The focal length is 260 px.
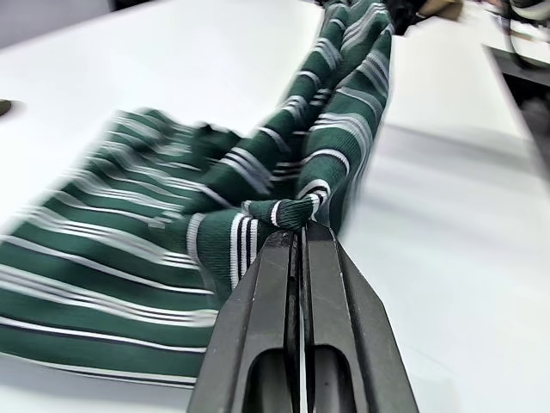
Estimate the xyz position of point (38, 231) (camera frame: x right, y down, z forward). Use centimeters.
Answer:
(-16.9, 0.7, 17.8)

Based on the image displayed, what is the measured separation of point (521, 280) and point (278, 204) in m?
0.24

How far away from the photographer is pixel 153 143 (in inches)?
10.56

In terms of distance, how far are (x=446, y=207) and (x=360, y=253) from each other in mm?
115

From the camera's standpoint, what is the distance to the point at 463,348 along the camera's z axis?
6.96 inches

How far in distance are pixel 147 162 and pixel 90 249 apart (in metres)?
0.11

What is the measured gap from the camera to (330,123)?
4.56 inches

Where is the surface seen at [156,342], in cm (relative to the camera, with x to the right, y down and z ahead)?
(-7.0, 6.7, 14.4)

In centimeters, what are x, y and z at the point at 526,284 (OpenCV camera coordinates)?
(20.0, 5.2, 21.3)

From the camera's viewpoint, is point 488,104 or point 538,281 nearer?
point 538,281

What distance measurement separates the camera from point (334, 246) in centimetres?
7.4

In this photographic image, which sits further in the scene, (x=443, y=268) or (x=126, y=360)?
(x=443, y=268)

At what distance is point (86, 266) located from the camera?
0.535 feet

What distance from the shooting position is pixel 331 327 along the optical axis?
2.23 inches

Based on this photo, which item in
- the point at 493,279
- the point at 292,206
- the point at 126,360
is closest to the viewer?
the point at 292,206

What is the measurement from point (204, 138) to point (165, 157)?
0.04m

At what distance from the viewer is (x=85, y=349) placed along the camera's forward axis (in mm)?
138

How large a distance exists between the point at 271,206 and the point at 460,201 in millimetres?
256

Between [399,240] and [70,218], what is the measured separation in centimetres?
26.2

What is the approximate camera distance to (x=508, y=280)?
0.21 meters

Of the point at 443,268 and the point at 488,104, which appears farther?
the point at 488,104

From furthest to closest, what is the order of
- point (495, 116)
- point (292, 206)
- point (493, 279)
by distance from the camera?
point (495, 116), point (493, 279), point (292, 206)

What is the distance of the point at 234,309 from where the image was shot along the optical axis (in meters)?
0.06
